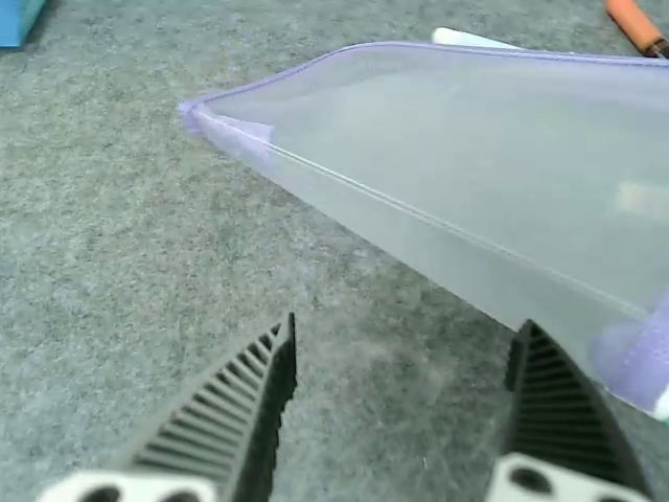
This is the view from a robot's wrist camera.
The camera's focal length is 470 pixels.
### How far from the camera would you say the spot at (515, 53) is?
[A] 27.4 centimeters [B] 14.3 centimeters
A

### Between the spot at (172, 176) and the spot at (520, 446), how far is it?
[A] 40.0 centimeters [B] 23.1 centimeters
B

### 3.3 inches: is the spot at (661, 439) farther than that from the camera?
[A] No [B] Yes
B

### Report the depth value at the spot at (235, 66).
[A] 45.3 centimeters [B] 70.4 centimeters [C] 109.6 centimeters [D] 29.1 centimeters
D

